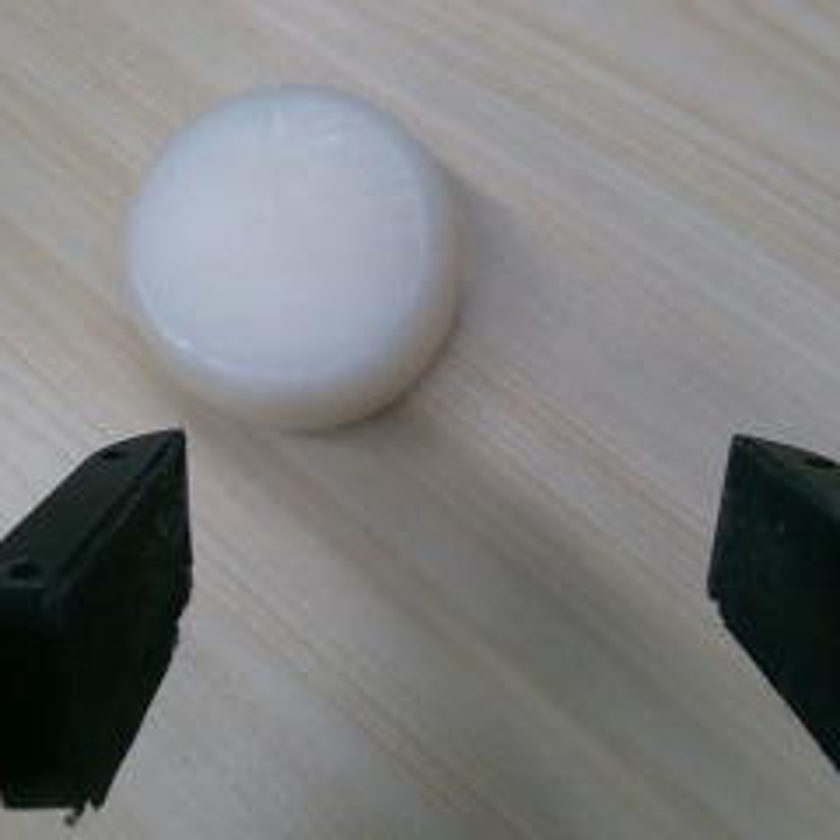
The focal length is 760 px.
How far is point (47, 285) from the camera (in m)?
0.18
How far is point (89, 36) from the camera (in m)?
0.19
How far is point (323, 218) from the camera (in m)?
0.14
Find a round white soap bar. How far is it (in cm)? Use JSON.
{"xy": [292, 243], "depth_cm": 13.9}
